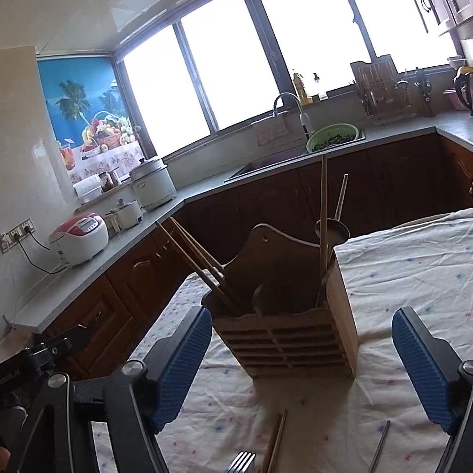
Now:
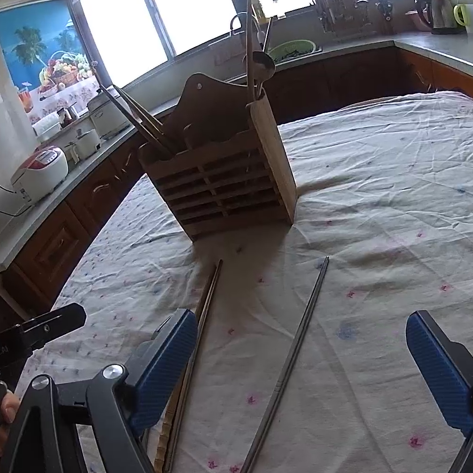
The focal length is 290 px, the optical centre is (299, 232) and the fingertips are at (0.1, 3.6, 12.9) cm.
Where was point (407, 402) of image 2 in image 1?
out of view
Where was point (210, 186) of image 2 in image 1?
[277, 345]
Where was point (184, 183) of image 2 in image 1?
[251, 339]
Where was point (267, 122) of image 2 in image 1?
[337, 291]
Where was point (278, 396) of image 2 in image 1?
out of view
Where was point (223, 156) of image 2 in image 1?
[294, 326]
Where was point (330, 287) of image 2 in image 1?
[390, 450]
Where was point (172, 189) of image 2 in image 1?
[237, 340]
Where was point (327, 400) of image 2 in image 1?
out of view
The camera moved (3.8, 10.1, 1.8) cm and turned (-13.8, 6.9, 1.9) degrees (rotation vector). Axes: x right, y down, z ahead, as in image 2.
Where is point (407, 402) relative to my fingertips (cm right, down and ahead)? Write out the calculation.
Match in image 1: out of view, so can't triangulate
Depth ≈ 14.9 cm
Right of the camera ≈ 6.7 cm
Down from the camera ≈ 10.6 cm
Offset = (right, down, depth) - fingertips = (6.7, 10.6, 14.9) - (0.1, 3.6, 12.9) = (6.6, 7.0, 2.0) cm
Between the fingers? no
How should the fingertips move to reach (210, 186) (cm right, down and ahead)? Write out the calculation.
Match in image 1: (277, 345)
Lens distortion: too large to triangulate
Depth ≈ 30.1 cm
Right of the camera ≈ -9.7 cm
Down from the camera ≈ -4.9 cm
Offset = (right, down, depth) - fingertips = (-9.7, -4.9, 30.1) - (0.1, 3.6, 12.9) = (-9.8, -8.5, 17.2) cm
Between the fingers? no
